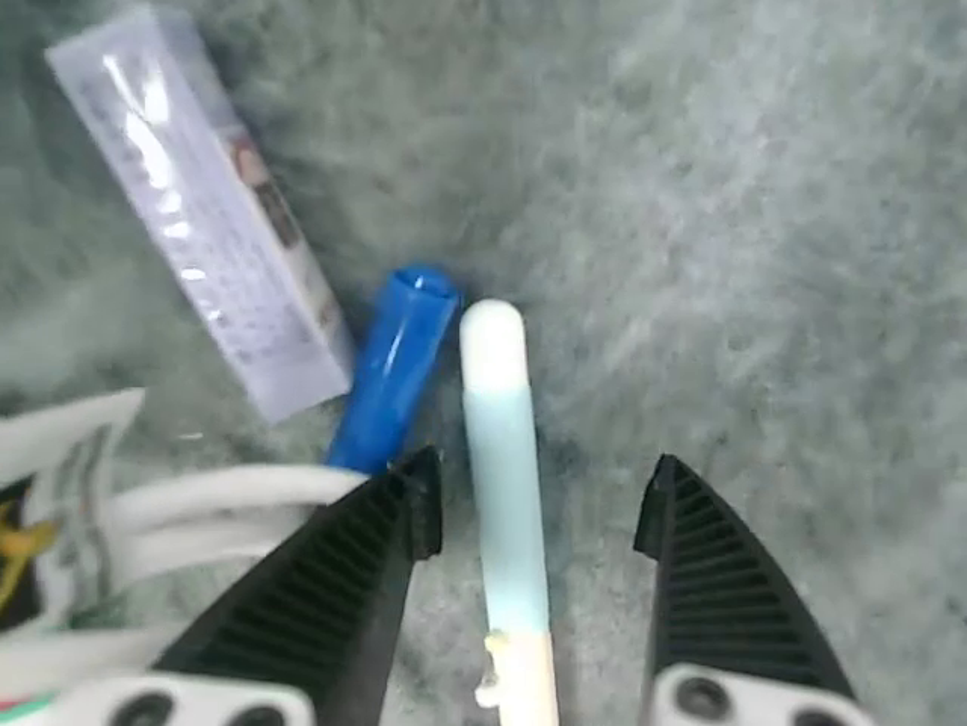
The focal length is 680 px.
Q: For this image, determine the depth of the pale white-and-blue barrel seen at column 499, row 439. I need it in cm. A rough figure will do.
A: 12 cm
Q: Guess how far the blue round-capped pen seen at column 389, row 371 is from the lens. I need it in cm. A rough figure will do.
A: 11 cm
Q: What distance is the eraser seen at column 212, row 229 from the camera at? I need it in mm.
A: 100 mm
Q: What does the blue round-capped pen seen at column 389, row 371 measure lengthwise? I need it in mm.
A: 37 mm
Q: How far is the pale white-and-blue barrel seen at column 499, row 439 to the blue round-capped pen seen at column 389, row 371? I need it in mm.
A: 23 mm
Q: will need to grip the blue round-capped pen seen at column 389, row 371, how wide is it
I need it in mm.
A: 12 mm
